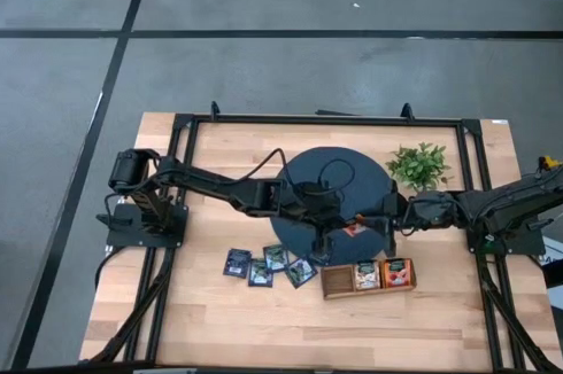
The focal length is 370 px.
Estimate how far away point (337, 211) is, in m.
0.795
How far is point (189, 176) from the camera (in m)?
0.693
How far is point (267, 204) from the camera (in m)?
0.761
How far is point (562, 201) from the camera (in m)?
0.778
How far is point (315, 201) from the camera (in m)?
0.739
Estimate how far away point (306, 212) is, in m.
0.805
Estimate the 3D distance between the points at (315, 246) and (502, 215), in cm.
46.9
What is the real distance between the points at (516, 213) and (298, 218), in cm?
52.0
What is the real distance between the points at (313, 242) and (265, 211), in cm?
14.7
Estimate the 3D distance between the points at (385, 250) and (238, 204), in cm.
32.8
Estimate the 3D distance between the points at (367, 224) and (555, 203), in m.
0.407
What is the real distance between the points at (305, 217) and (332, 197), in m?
0.076
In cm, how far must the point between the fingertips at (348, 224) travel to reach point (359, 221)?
4.3
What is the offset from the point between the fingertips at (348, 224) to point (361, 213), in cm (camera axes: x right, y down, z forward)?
2.9, -2.8, -2.2
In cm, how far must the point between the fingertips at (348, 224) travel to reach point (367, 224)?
6.4
